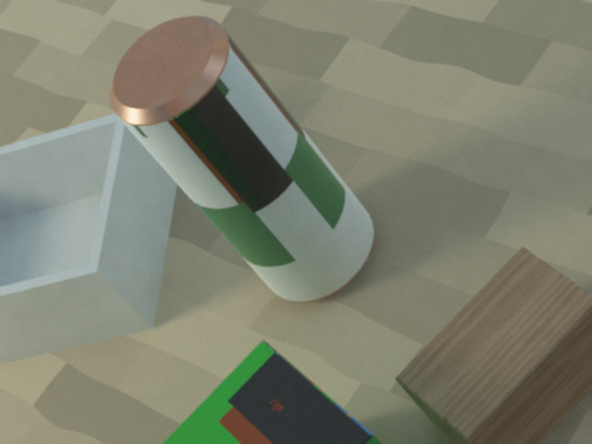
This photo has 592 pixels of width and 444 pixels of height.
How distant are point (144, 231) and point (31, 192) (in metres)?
0.086

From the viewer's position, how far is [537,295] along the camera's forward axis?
684mm

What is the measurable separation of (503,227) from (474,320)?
3.06 inches

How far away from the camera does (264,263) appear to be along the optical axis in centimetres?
76.4

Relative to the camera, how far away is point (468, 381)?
0.677 meters

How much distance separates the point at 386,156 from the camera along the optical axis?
81.6cm

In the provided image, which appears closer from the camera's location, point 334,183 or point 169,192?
point 334,183

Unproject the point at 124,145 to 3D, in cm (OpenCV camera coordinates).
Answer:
(-7.8, -3.5, 83.7)

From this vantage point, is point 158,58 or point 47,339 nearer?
point 158,58

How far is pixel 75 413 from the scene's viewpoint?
81.7 cm

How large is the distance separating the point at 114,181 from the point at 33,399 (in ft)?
0.346

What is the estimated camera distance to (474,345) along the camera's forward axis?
2.248 feet

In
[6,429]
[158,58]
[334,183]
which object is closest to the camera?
[158,58]

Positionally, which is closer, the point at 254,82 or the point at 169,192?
the point at 254,82

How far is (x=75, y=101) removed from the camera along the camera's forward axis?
3.115 feet

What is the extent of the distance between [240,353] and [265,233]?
0.068m

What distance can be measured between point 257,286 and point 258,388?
13.2cm

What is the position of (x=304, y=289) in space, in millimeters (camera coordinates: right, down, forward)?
(4, 28, 775)

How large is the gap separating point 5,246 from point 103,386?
119 millimetres

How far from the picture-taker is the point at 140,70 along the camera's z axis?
712 mm

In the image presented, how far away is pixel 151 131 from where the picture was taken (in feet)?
2.302

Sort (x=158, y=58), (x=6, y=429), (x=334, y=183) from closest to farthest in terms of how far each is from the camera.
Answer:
1. (x=158, y=58)
2. (x=334, y=183)
3. (x=6, y=429)

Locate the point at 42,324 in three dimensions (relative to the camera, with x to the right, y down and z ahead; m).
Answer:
(-0.114, 0.046, 0.829)
